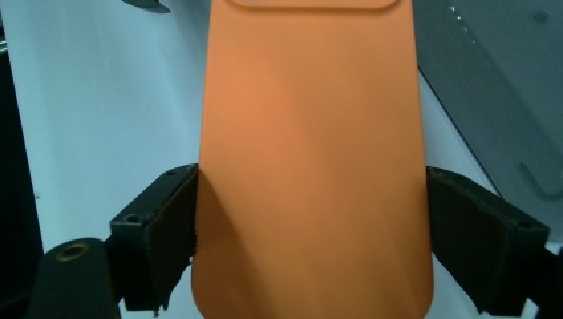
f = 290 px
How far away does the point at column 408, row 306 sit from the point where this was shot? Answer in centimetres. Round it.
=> 7 centimeters.
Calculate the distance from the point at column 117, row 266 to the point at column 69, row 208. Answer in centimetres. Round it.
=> 13 centimeters.
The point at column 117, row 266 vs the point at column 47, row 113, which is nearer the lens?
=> The point at column 117, row 266.
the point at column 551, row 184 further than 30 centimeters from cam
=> No.
